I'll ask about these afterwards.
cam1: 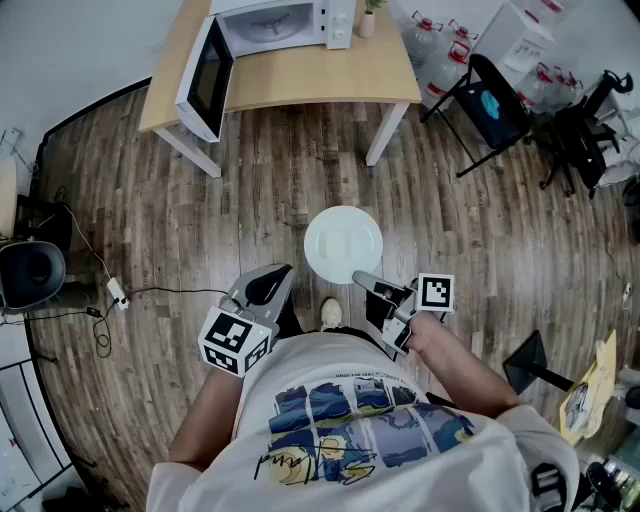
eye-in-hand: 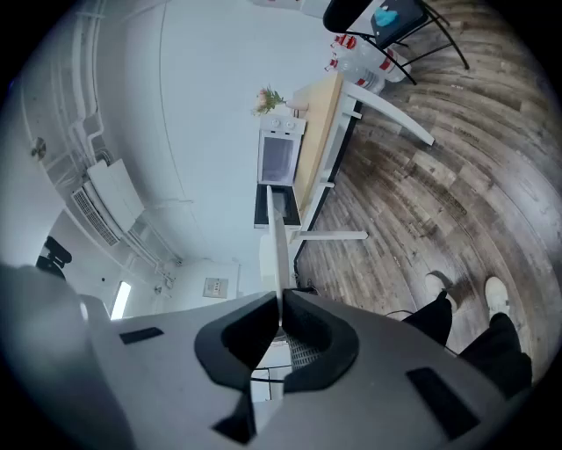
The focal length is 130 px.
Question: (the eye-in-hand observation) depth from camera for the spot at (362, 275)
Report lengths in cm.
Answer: Maybe 109.5 centimeters.

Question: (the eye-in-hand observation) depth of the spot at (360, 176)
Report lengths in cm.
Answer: That's 115.8 centimeters.

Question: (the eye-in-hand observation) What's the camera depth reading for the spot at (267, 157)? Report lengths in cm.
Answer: That's 77.0 centimeters.

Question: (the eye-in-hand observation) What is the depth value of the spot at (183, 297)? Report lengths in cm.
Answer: The spot at (183, 297) sits about 231.4 centimeters away.

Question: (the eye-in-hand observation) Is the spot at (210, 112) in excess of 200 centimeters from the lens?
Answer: No.

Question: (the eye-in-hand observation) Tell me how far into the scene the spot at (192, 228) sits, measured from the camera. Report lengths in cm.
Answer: About 217.9 centimeters from the camera.

